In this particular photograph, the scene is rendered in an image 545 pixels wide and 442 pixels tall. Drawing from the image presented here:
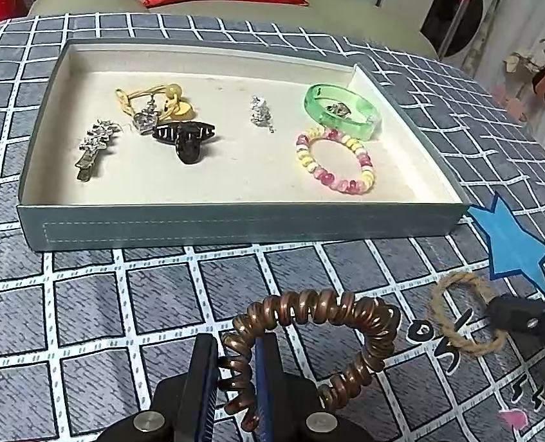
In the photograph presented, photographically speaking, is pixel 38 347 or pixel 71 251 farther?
pixel 71 251

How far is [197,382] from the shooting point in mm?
88

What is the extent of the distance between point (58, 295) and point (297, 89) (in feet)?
0.959

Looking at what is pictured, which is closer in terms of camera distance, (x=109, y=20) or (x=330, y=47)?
(x=109, y=20)

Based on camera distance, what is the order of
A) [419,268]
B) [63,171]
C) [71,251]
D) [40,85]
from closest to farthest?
[71,251], [63,171], [419,268], [40,85]

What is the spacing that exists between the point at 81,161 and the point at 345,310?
19.3 cm

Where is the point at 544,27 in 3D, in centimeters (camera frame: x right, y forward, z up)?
(162.4, 173.6, 115.3)

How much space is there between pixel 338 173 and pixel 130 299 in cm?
17.8

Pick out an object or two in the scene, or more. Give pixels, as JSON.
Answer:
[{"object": "coil hair tie", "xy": [314, 351]}]

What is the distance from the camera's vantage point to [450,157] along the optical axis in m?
0.384

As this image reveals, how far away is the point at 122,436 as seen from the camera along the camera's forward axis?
0.068 meters

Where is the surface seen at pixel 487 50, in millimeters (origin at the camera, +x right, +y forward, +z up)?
(1392, 2111, 1100)

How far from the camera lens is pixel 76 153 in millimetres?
237

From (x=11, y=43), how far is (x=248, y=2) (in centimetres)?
65.3

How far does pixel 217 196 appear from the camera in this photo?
0.245 meters

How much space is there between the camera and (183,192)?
23.9 cm

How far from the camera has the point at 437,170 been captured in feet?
0.978

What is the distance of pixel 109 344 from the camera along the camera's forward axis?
16.3cm
